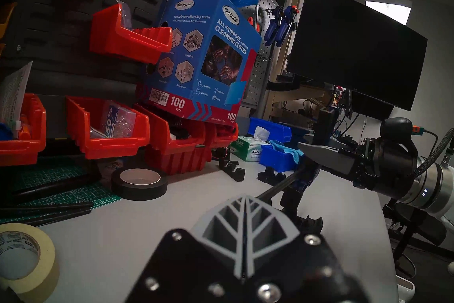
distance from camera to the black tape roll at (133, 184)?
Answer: 34 cm, roughly.
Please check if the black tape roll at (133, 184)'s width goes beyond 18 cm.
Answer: no
